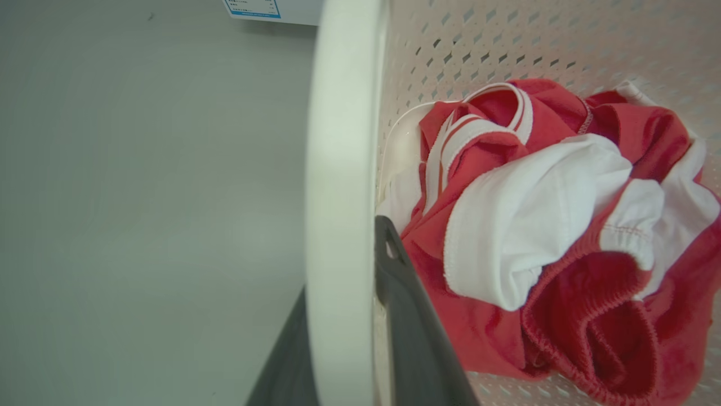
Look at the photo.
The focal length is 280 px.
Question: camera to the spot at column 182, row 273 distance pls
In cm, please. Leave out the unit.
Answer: 19.6

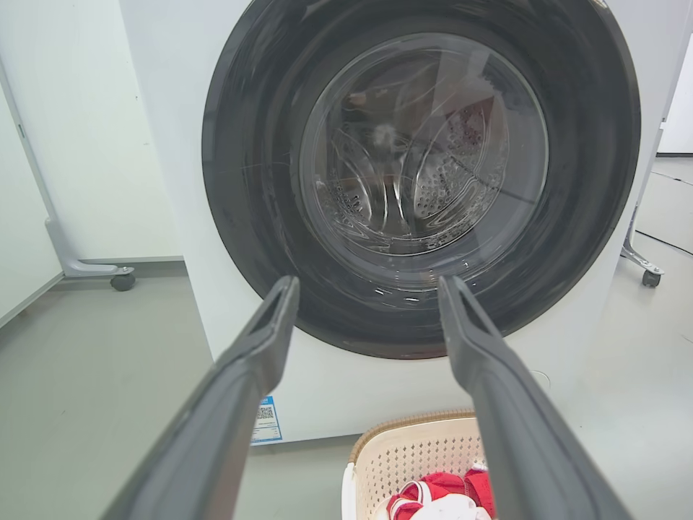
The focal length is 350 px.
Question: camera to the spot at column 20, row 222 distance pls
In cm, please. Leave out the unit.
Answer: 101.2

